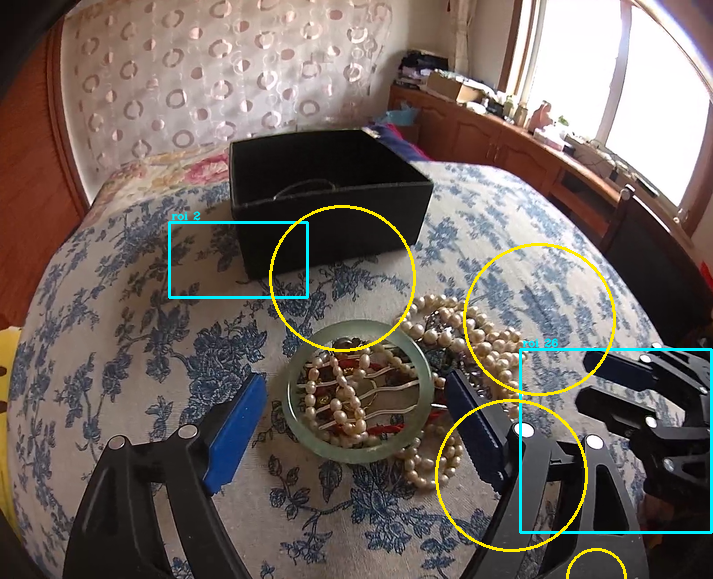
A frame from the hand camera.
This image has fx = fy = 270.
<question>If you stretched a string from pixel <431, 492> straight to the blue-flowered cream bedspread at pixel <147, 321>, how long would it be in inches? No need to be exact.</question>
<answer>That's roughly 8 inches.</answer>
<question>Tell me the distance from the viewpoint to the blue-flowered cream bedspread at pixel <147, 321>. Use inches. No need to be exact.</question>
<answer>It's roughly 6 inches from the lens.</answer>
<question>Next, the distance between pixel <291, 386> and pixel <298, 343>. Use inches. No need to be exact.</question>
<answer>~1 inch</answer>
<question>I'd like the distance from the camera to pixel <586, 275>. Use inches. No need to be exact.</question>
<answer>Roughly 9 inches from the viewpoint.</answer>
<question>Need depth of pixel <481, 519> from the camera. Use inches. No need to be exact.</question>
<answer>Somewhere near 4 inches.</answer>
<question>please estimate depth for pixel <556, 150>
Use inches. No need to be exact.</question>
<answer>It's 37 inches away.</answer>
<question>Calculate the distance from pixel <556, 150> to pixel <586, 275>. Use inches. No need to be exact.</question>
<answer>I get 50 inches.</answer>
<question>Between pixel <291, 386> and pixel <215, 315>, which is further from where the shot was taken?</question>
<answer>Farther: pixel <215, 315></answer>
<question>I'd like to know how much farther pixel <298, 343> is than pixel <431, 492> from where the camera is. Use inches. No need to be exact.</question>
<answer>2 inches.</answer>
